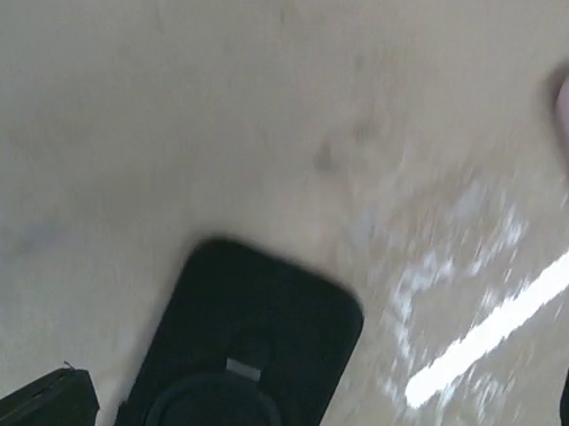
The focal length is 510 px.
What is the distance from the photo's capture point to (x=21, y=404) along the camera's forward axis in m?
0.079

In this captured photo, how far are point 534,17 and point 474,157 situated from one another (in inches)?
2.47

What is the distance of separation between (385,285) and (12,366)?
156mm

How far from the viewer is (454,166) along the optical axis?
0.207m

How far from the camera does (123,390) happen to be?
21.5 centimetres

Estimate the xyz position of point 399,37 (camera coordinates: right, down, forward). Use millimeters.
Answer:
(47, -71, 204)

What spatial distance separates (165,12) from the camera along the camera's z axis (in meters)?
0.206

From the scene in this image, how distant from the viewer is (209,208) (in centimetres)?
21.0

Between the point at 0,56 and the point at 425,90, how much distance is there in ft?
0.556

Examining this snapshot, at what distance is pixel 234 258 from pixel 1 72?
117 mm

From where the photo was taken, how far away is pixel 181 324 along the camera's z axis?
0.205 m

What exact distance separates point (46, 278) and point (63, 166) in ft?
0.151

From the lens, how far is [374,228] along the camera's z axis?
8.23 inches

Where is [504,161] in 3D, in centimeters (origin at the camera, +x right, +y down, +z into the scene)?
(9.1, -2.2, 20.6)

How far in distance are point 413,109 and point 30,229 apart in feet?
0.533

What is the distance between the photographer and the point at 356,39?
20.5 cm

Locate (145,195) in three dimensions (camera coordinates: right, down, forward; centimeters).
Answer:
(-5.5, -0.7, 21.0)

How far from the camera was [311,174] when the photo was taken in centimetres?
20.8
